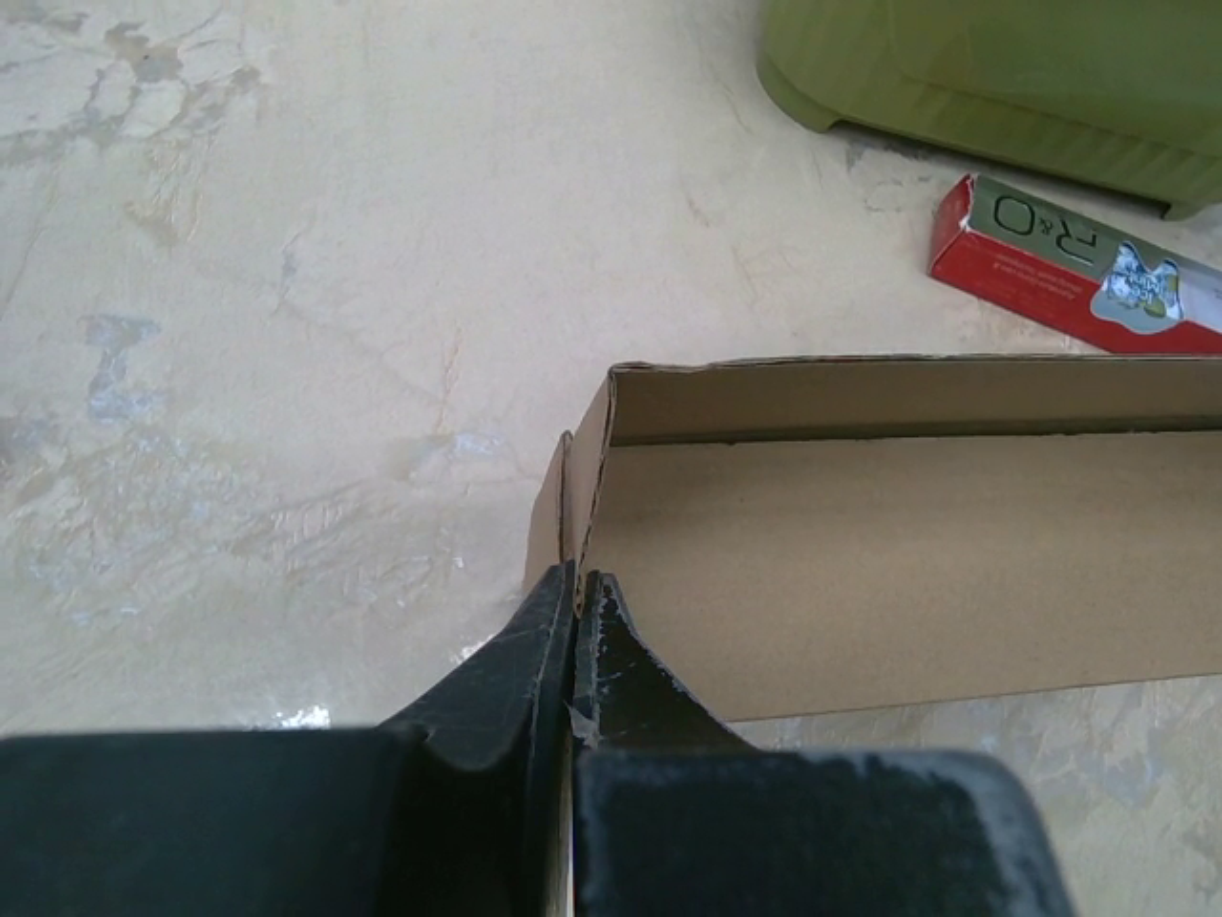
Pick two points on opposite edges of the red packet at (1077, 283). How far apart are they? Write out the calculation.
Actual size ≈ 6.2 cm
Endpoints: (1058, 332), (1102, 224)
Size in pixels = sqrt((1102 - 1058)^2 + (332 - 224)^2) = 117 px
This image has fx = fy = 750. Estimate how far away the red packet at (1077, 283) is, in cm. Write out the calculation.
Depth = focal length * actual size / size in pixels = 750 * 6.2 / 117 = 39.7 cm
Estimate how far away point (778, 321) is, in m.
0.41
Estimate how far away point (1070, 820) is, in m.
0.34
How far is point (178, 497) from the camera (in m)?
0.32
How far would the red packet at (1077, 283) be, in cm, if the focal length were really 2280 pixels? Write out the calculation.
Depth = focal length * actual size / size in pixels = 2280 * 6.2 / 117 = 120.8 cm
